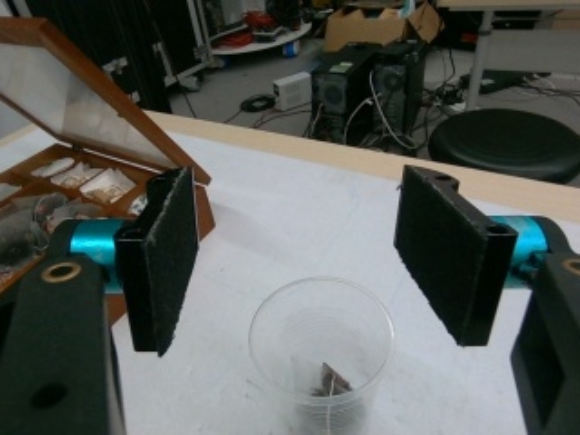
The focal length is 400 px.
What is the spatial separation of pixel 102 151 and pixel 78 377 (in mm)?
447

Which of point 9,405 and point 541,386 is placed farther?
point 541,386

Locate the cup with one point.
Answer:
[321,350]

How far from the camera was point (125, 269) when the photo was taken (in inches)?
2.89

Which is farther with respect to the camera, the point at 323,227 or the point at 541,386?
the point at 323,227

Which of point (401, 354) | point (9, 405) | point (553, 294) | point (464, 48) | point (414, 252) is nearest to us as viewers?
point (9, 405)

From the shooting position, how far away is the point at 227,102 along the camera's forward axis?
2.40 metres

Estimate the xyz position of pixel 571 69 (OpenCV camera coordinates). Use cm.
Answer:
(102.8, -54.1, 149.6)

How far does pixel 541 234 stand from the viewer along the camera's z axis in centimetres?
8.4

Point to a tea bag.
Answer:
(327, 381)

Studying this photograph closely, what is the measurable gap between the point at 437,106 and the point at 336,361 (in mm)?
1988

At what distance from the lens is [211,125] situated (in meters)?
0.63

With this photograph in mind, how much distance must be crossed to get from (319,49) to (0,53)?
295.1 centimetres

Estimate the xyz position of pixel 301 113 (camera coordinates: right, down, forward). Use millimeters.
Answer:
(61, -575, 2181)

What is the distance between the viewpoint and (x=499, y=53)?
153.7 cm

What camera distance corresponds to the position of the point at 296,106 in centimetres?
220.2

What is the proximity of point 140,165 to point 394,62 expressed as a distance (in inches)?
59.15

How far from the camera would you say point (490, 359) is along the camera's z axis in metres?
0.27

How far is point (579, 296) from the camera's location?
0.217ft
